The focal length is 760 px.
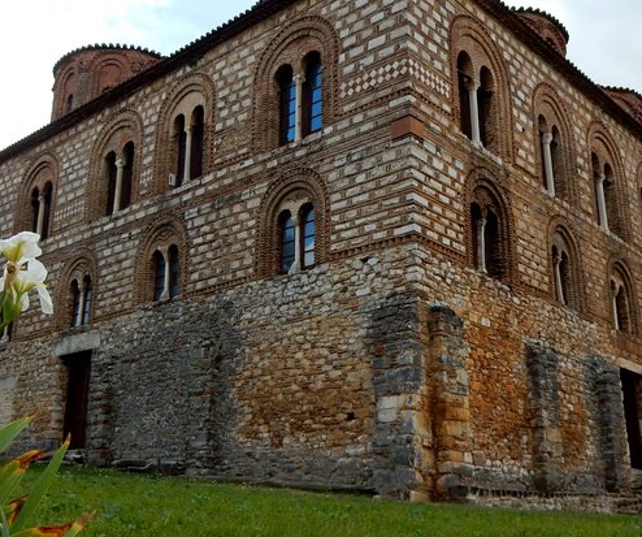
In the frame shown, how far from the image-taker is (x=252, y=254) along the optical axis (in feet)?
46.5

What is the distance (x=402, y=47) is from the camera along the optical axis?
42.0ft

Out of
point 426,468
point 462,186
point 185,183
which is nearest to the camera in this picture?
point 426,468

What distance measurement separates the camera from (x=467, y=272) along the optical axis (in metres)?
12.8

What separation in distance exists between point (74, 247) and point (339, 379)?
905cm

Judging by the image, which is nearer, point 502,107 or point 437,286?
point 437,286

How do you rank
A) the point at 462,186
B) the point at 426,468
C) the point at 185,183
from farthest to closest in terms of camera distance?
the point at 185,183
the point at 462,186
the point at 426,468

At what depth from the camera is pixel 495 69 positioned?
15229mm

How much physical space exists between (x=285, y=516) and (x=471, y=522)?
2158 mm

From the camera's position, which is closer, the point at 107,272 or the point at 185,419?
the point at 185,419

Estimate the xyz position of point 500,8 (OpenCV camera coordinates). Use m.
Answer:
(3.65, -5.28, 15.40)

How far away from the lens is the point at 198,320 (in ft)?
48.3

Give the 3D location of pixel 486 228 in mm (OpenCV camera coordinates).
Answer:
(3080, -755, 14257)

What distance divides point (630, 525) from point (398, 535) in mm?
4530

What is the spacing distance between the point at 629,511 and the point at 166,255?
408 inches

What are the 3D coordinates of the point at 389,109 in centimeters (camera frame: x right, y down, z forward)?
(113, -264, 1263)

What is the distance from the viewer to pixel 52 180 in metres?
19.8

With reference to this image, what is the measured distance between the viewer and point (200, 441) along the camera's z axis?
13.8 metres

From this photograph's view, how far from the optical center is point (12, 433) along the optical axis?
2.86m

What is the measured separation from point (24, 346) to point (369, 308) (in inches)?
413

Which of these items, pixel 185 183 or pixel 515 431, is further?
pixel 185 183

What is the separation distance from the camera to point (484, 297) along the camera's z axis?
13.1 metres

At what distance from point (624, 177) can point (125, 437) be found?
13.7 m
